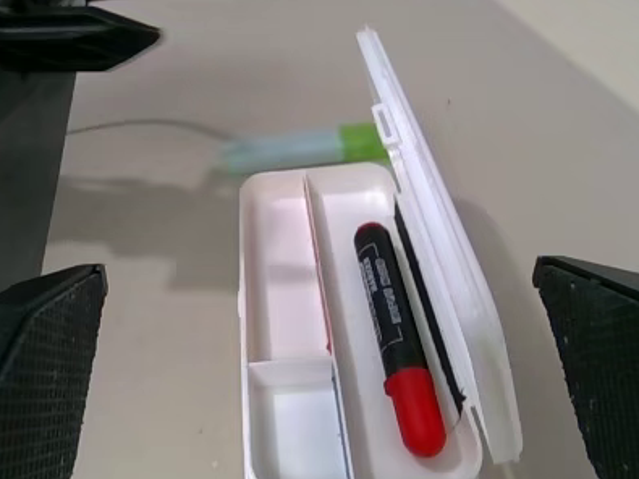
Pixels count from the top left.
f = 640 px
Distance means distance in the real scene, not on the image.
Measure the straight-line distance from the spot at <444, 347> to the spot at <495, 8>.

about 42.0 cm

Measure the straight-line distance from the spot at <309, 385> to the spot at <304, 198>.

about 12.4 cm

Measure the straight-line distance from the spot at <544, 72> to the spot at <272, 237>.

about 26.4 cm

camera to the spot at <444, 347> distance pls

about 26.3 cm

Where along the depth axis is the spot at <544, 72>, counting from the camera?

about 47.7 cm

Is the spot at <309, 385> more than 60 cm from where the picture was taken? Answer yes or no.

no

